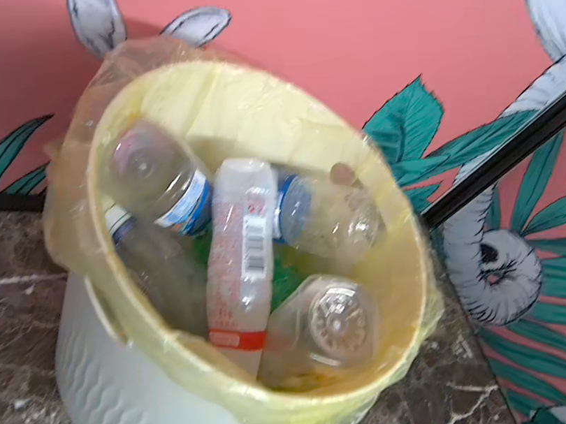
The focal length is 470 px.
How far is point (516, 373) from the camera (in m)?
0.829
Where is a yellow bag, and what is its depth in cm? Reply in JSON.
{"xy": [225, 105], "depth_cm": 42.1}
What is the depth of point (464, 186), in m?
0.912
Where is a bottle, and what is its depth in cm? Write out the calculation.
Location: (244, 184)
Edge pixels: (208, 265), (273, 269)
Apparent size = sqrt((273 - 208)^2 + (269 - 265)^2) = 65 px
Real size: about 5.2 cm
Depth = focal length * real size / apparent size = 470 * 5.2 / 65 = 37.6 cm
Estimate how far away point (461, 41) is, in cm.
60.3
